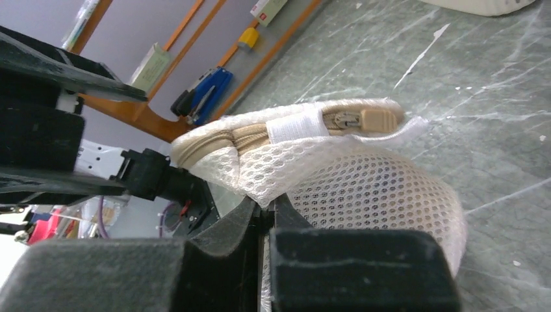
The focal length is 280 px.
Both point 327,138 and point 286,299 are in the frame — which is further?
point 327,138

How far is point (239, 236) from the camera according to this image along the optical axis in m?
0.07

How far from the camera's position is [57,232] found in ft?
3.79

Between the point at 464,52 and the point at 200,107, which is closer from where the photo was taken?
the point at 464,52

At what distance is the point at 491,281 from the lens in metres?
0.22

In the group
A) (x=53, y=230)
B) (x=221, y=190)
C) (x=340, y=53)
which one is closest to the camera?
(x=340, y=53)

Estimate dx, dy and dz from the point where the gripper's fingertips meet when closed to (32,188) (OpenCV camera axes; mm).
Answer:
(-133, 0, 7)

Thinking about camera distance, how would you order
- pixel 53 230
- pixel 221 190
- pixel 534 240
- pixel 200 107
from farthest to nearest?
pixel 53 230 → pixel 200 107 → pixel 221 190 → pixel 534 240

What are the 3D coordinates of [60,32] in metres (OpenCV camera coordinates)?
(-0.492, -0.273, 0.622)

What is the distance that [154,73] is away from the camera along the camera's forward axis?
56.4 centimetres

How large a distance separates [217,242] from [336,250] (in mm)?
48

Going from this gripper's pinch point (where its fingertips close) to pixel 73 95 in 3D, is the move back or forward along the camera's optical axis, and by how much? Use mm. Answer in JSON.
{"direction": "forward", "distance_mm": 33}

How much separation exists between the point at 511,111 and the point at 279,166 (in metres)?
0.27

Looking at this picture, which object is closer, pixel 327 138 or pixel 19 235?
pixel 327 138

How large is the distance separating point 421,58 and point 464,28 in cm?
5.4

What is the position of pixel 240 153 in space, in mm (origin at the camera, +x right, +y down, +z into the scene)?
(-18, -1, 129)

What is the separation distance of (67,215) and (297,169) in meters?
0.99

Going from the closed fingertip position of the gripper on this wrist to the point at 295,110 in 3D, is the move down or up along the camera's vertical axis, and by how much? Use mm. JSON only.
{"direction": "up", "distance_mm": 39}

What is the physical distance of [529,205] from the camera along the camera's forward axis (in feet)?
0.74

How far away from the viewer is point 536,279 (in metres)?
0.21

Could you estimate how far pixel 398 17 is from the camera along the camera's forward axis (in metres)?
0.41

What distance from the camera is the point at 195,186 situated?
0.57 m

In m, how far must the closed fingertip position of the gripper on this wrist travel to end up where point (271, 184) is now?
0.03

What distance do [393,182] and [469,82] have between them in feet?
0.78

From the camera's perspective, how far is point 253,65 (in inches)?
24.72

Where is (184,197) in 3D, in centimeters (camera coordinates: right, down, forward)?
(-19.4, 8.7, 56.7)

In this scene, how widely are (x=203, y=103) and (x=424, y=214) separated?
0.61 metres
